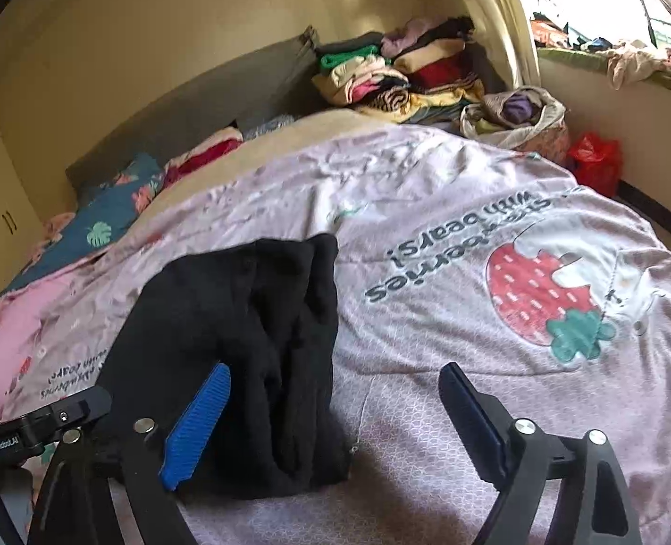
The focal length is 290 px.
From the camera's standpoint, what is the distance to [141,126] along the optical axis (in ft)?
4.997

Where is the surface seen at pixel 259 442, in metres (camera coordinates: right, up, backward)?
(-0.030, -0.066, -0.096)

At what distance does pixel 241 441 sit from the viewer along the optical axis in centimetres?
10.0

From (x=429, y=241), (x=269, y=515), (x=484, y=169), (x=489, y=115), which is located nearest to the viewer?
(x=269, y=515)

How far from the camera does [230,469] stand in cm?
10.1

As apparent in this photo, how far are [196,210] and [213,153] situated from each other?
1.088m

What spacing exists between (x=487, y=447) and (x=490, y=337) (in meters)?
0.112

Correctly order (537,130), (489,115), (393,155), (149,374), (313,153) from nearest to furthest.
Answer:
(149,374), (393,155), (313,153), (537,130), (489,115)

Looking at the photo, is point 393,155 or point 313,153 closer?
point 393,155

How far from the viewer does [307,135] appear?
98.7cm

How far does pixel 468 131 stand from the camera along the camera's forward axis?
114.0cm

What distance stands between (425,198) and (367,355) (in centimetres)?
20.5

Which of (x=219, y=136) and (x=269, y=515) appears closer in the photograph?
(x=269, y=515)

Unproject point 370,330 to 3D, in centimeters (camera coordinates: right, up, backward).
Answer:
(2.4, -4.0, -19.6)

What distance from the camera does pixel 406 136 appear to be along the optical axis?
1.801 ft

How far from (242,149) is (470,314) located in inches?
54.90

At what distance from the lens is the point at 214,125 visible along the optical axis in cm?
164.2

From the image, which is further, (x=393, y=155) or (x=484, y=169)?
(x=393, y=155)

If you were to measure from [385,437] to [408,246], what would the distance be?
0.566 ft

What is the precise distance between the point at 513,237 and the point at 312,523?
25.4 centimetres

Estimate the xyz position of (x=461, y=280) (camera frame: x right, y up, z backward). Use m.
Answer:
(0.095, -0.006, -0.205)

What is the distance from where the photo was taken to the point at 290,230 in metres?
0.362

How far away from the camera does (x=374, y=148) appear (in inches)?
21.11
